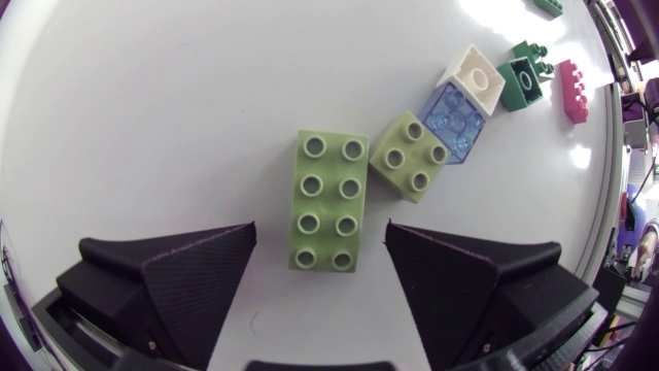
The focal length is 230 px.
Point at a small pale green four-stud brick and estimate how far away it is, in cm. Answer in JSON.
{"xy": [409, 156], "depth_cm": 9.9}
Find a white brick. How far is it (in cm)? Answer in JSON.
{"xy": [476, 76], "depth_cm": 10.2}
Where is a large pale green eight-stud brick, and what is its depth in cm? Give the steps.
Position in the image: (328, 201)
Opposite edges: (322, 271), (333, 131)
Size in pixels = sqrt((333 - 322)**2 + (271 - 131)**2) = 140 px
Real size ~ 6.1 cm
Depth = focal length * real size / size in pixels = 230 * 6.1 / 140 = 10.0 cm
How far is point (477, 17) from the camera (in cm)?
12.3
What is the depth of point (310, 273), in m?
0.117
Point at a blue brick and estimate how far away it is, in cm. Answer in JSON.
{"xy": [452, 122], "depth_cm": 10.1}
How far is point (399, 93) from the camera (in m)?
0.120
